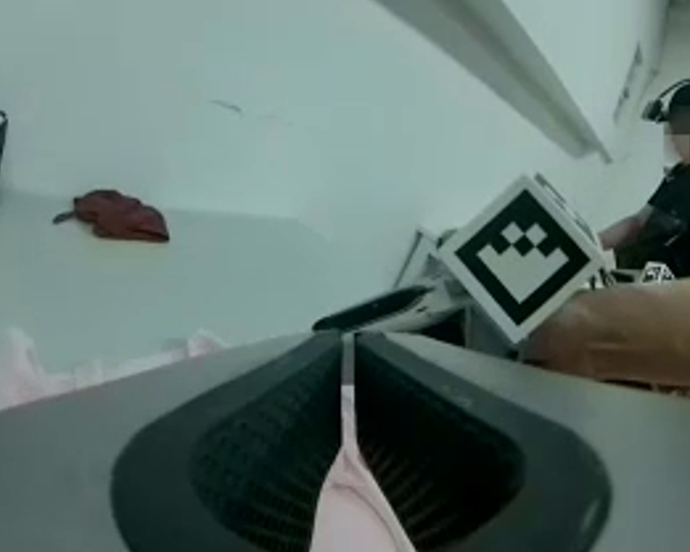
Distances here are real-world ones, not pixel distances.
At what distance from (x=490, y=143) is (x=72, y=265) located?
1434mm

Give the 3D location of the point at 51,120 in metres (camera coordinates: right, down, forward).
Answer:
(-0.453, -0.209, 0.492)

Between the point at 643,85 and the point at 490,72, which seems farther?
the point at 643,85

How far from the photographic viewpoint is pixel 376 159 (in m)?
1.044

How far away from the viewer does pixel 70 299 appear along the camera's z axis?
0.422 metres

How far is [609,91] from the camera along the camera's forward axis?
70.49 inches

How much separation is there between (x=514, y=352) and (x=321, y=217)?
2.786 feet

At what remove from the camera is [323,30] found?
27.48 inches

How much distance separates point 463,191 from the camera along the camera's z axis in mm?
1490

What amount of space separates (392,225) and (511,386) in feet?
3.964

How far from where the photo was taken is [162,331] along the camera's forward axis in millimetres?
461

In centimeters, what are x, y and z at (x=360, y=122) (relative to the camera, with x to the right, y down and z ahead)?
(4.1, -37.1, 92.2)

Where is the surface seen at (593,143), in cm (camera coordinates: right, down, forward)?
(162.7, -76.3, 224.7)

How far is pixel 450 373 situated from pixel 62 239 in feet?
1.914

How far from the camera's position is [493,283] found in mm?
202

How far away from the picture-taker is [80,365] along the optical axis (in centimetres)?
36.2

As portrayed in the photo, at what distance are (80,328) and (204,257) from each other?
269 millimetres

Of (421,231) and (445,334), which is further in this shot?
(421,231)

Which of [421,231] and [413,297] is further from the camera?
[421,231]

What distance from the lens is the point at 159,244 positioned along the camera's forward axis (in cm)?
61.3

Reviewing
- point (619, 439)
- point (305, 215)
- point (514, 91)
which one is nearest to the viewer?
point (619, 439)

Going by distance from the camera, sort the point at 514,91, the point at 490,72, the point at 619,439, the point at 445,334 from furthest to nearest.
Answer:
1. the point at 514,91
2. the point at 490,72
3. the point at 445,334
4. the point at 619,439

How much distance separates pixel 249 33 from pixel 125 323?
1.720 ft
